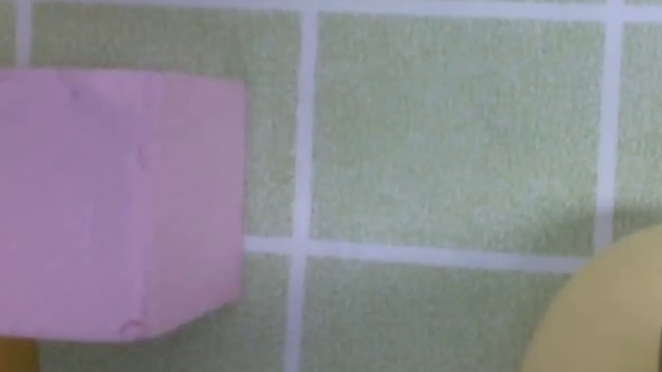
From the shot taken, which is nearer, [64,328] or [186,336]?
[64,328]

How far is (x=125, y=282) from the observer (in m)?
0.15

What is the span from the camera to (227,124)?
0.17 metres

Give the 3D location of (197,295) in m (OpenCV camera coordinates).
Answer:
(-0.021, 0.017, 0.165)

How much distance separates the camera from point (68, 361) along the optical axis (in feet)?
0.62

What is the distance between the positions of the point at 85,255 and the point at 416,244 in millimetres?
56

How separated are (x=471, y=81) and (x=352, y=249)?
0.118 feet

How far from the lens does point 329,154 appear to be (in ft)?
0.58

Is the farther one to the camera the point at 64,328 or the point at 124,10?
the point at 124,10

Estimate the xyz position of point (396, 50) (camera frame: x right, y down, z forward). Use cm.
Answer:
(1.1, -2.4, 17.4)

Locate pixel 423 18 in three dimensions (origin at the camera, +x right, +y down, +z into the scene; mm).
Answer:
(16, -29, 173)

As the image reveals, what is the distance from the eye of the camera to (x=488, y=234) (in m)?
0.17

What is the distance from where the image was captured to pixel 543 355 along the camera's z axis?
141 mm

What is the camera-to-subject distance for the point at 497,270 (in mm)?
169

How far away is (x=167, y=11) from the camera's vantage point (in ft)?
0.60

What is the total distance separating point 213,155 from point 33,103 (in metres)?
0.03

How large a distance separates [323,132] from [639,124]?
2.14 inches

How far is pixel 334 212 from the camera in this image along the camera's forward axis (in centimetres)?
17.7

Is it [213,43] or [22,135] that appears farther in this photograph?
[213,43]

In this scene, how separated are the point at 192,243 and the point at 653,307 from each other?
7.1 centimetres

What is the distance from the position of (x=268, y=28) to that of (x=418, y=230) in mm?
45
